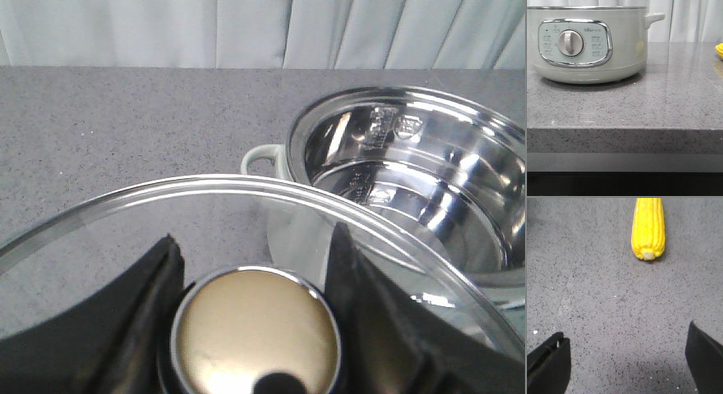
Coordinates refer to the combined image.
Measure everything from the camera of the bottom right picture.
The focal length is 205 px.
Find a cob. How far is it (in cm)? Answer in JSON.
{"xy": [648, 224], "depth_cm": 31.0}
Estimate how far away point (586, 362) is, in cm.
24.6
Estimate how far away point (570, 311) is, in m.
0.279
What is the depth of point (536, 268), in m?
0.315
